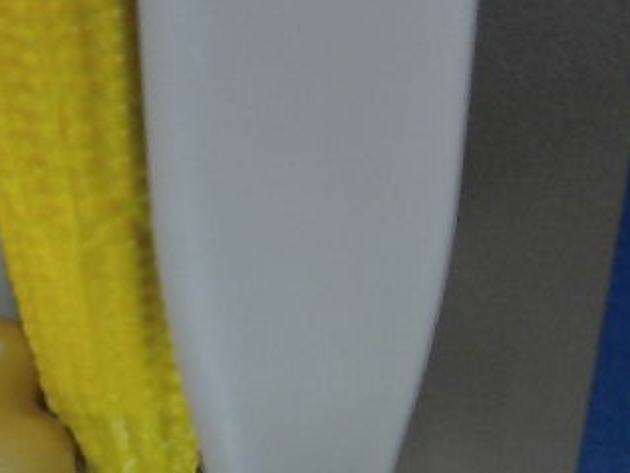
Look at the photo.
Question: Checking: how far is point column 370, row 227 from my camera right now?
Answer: 0.107 metres

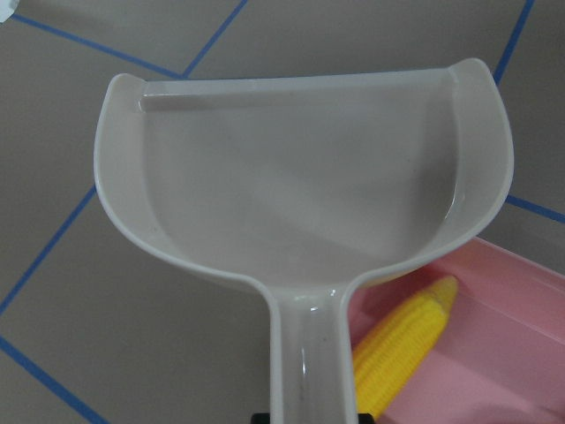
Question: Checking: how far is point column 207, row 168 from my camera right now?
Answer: 0.240 metres

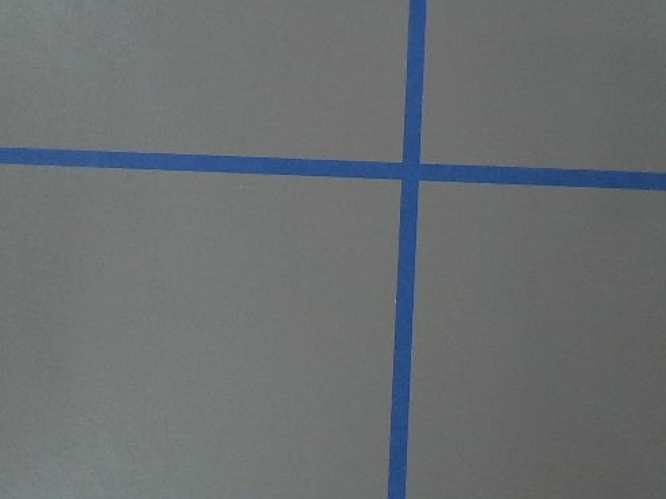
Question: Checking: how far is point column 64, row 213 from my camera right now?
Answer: 0.373 metres

